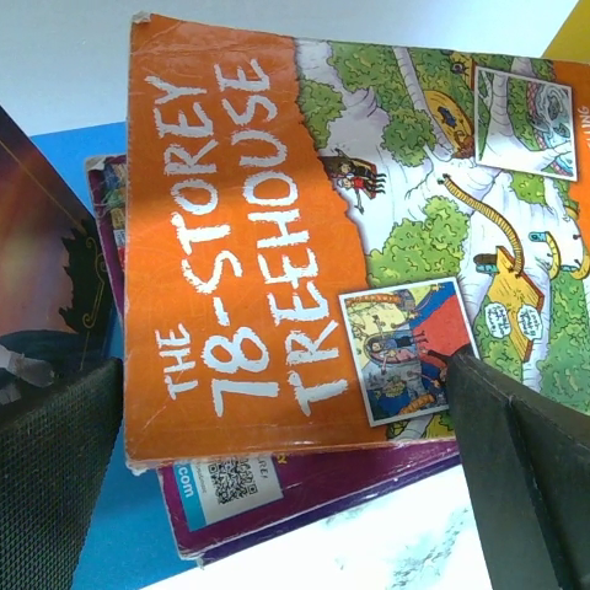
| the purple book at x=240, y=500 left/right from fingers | 1.4 centimetres to the left |
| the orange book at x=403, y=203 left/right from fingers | 3.6 centimetres to the right |
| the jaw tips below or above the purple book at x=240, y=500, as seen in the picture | above |
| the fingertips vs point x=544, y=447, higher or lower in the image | higher |
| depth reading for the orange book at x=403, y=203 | 16.6 centimetres |
